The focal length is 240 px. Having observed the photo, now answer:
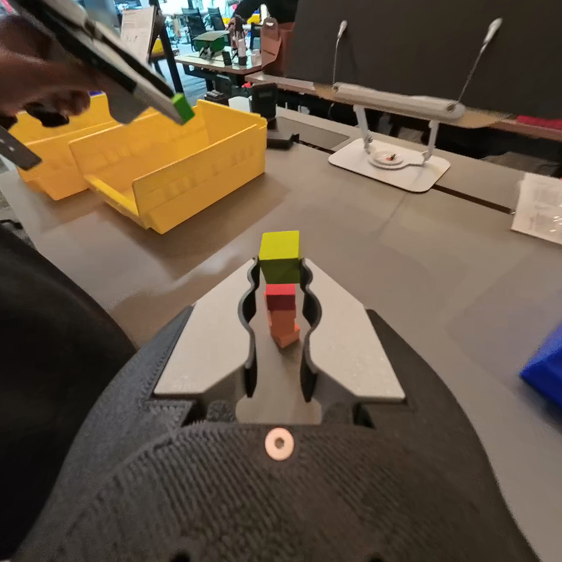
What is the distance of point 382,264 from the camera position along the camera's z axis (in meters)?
0.343

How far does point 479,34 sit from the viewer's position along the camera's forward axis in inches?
12.01

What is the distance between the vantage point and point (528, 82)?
293 millimetres

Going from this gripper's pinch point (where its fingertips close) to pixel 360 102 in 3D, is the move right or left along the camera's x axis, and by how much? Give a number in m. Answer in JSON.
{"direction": "right", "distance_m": 0.139}

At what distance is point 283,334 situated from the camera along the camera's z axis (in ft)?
0.811

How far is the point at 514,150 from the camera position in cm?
131.2

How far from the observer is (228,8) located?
4.134 metres

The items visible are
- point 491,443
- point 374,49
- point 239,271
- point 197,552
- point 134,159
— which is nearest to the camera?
point 197,552

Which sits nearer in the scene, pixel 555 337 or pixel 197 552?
pixel 197 552

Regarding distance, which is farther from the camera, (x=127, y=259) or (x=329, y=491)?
(x=127, y=259)

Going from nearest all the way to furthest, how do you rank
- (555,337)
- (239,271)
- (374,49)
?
(239,271) → (555,337) → (374,49)

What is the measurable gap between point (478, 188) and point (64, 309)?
644 millimetres

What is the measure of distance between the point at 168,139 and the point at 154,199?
0.826 feet

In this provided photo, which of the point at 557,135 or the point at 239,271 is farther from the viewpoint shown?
the point at 557,135

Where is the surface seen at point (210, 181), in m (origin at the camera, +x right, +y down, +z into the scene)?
(-0.123, -0.175, 0.415)

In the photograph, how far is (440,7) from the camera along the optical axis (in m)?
0.319

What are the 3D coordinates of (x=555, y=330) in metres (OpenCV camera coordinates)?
(0.312, 0.056, 0.268)

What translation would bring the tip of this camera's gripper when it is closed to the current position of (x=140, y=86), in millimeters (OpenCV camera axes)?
(-153, -198, 105)

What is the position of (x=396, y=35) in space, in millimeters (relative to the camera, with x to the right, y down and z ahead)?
(173, -368, 354)

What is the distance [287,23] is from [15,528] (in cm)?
296.2

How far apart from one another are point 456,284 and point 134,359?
371 millimetres

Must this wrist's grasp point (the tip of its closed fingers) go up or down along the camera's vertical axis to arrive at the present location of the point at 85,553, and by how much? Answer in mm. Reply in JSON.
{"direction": "down", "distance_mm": 57}

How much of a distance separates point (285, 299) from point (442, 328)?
0.206 metres

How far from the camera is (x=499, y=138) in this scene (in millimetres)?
1324

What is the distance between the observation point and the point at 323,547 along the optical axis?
0.038 meters

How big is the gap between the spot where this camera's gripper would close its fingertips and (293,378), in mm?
152

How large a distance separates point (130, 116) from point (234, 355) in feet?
1.141
